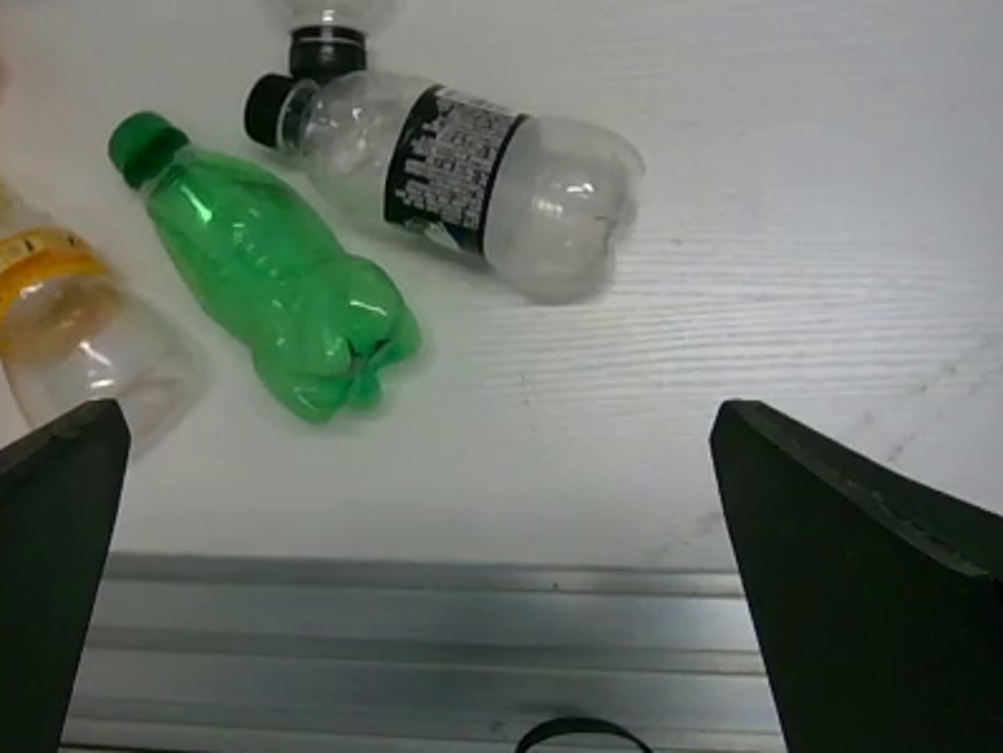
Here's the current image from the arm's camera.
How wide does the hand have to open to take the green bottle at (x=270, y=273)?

Edge to edge, the green bottle at (x=270, y=273) spans 0.056 meters.

